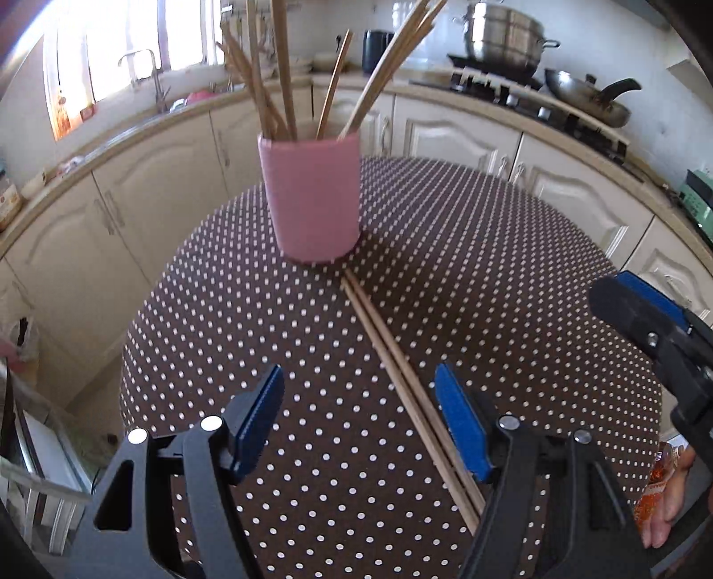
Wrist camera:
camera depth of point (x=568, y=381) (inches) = 6.4
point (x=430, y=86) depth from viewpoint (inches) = 24.9
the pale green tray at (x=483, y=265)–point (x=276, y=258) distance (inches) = Not visible.
